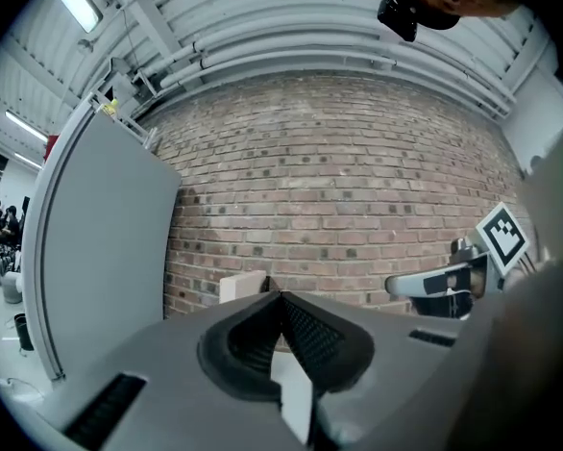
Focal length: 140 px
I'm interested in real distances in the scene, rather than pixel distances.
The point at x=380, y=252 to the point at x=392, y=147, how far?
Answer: 20.9 inches.
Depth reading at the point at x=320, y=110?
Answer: 26.7 inches.
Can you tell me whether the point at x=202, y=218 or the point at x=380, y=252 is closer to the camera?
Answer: The point at x=380, y=252.
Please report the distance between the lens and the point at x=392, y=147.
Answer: 22.8 inches.
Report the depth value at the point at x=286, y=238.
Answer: 22.2 inches.
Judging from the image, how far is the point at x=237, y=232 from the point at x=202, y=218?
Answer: 8.0 inches.
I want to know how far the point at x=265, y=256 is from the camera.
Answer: 22.0 inches.
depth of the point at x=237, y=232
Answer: 23.4 inches.
